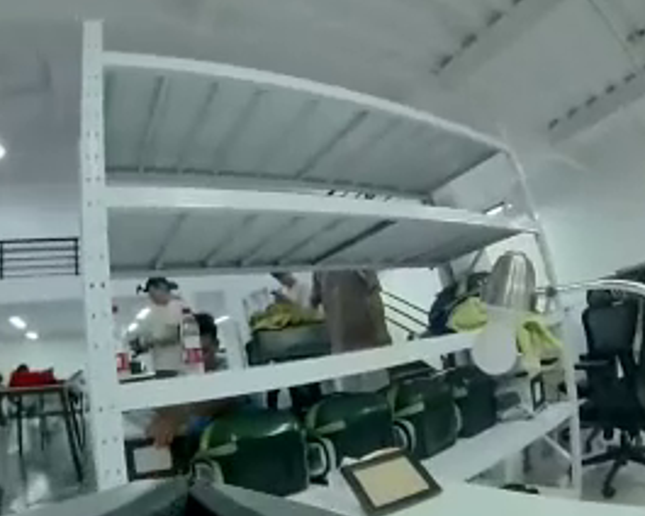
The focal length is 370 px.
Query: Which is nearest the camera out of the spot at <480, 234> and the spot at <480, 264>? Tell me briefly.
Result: I'd say the spot at <480, 234>.
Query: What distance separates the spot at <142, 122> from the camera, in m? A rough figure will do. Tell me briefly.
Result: Somewhere near 1.0 meters.
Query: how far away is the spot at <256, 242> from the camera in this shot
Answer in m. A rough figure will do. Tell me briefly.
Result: The camera is 1.2 meters from the spot at <256, 242>.
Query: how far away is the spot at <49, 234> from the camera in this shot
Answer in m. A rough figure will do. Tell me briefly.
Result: The spot at <49, 234> sits about 4.9 meters away.
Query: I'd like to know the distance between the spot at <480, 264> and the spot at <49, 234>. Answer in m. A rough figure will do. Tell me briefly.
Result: I'd say 6.0 meters.
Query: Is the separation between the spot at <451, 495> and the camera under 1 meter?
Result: Yes.
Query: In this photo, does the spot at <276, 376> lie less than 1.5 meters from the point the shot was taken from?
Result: Yes.
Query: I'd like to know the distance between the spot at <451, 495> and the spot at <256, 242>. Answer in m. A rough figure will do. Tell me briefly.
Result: That's roughly 0.9 meters.
